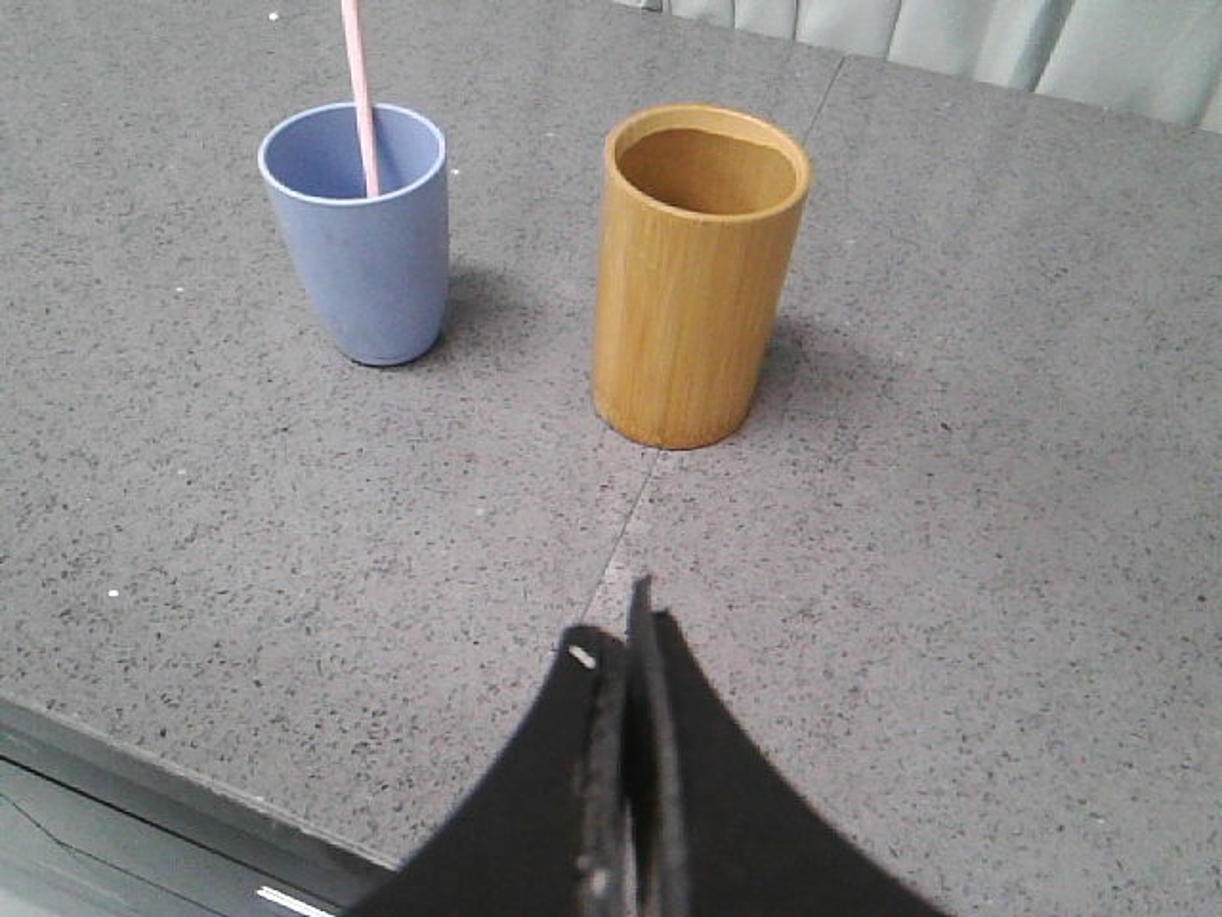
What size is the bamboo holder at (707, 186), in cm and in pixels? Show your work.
Physical size ≈ 14.8 cm
Edges: (691, 447), (711, 108)
Size in pixels = √((711 − 691)² + (447 − 108)²) = 340 px
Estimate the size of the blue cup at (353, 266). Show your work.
Physical size ≈ 11.6 cm
Edges: (353, 104), (353, 358)
Size in pixels = 358 − 104 = 254 px
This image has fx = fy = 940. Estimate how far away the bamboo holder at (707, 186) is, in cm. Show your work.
Distance from the camera = focal length × physical size / size in pixels = 940 × 14.8 / 340 = 40.9 cm
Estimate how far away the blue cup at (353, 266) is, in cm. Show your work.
Distance from the camera = focal length × physical size / size in pixels = 940 × 11.6 / 254 = 42.9 cm
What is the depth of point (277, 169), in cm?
40.8
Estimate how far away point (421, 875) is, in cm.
6.6
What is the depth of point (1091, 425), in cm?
46.5
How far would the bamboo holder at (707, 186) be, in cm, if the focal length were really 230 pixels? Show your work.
Distance from the camera = focal length × physical size / size in pixels = 230 × 14.8 / 340 = 10.0 cm
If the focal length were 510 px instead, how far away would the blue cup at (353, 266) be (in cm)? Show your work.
Distance from the camera = focal length × physical size / size in pixels = 510 × 11.6 / 254 = 23.3 cm
